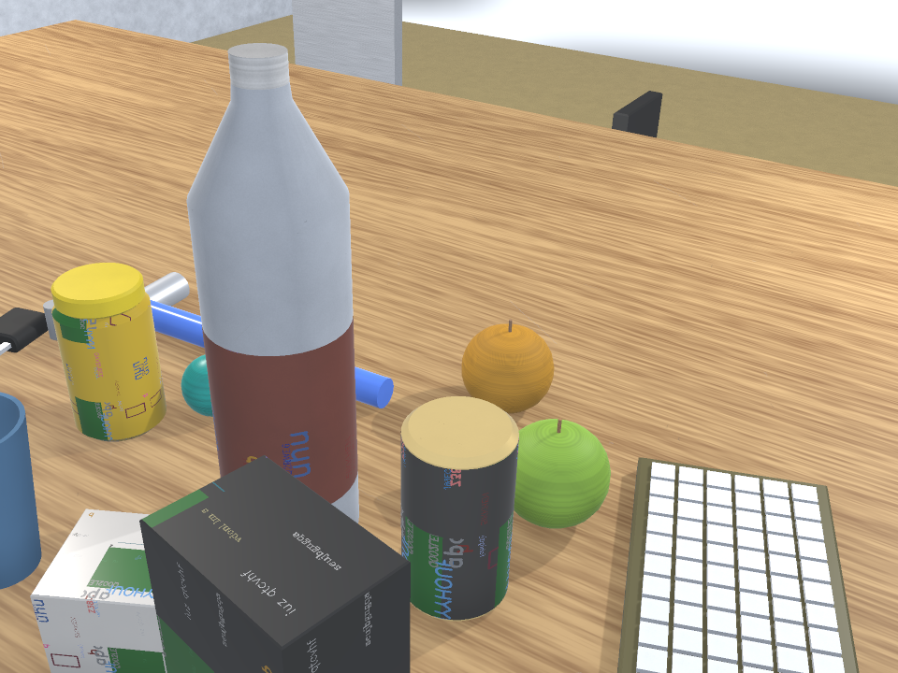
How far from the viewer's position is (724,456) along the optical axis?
720 mm

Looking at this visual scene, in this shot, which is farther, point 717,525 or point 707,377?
point 707,377

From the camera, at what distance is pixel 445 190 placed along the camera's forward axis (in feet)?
3.795

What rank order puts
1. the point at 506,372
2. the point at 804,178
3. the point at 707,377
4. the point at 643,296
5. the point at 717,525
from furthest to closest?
1. the point at 804,178
2. the point at 643,296
3. the point at 707,377
4. the point at 506,372
5. the point at 717,525

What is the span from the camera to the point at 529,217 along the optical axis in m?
1.093

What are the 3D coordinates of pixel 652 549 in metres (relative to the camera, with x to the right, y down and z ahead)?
(0.128, 0.134, 0.608)

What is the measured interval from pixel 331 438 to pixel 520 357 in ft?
0.638

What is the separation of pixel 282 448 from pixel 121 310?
18.4 centimetres

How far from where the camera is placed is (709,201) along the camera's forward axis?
114.6cm

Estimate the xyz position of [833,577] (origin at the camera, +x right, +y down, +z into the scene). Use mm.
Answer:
(237, 148, 595)

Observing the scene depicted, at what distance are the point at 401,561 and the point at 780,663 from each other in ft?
0.873

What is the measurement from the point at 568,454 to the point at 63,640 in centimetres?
30.9

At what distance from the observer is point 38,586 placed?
0.500 metres

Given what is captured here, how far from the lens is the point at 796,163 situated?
3.708 metres

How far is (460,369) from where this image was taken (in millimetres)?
815

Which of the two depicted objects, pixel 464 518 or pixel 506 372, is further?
pixel 506 372

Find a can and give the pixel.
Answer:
[457,505]

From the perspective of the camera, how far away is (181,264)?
3.190ft
